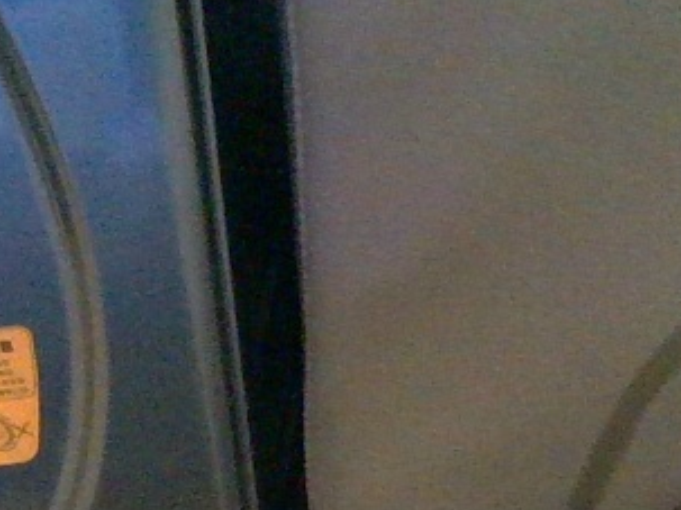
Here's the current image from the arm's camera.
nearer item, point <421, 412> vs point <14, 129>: Point <14, 129>.
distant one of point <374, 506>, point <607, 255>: Point <374, 506>.
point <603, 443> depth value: 34.2 cm.
